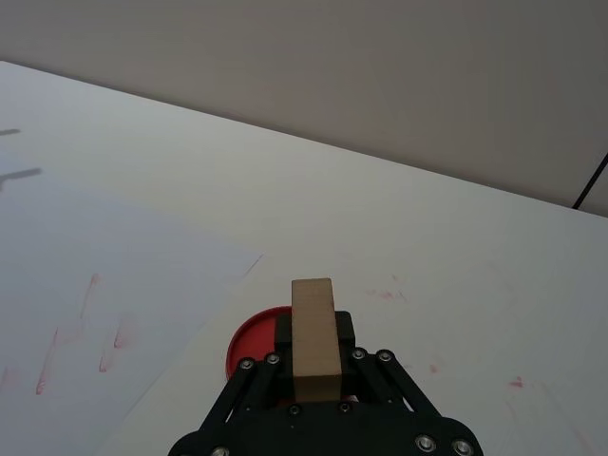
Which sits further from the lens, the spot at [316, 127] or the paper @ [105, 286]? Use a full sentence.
Depth comparison of the paper @ [105, 286] and the spot at [316, 127]: the farther is the spot at [316, 127].
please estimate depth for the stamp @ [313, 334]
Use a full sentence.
Seen from the camera, the stamp @ [313, 334] lies at a depth of 14.6 cm.
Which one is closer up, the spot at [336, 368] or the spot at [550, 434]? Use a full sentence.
Between the spot at [550, 434] and the spot at [336, 368], the nearer to the camera turns out to be the spot at [336, 368].
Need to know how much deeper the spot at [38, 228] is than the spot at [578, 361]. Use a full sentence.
The difference in camera distance, the spot at [38, 228] minus the spot at [578, 361], is 4.0 cm.
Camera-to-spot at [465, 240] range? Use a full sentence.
The depth of the spot at [465, 240] is 28.6 cm.
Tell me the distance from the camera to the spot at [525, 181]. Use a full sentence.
The distance between the lens and the spot at [525, 181] is 34.5 cm.
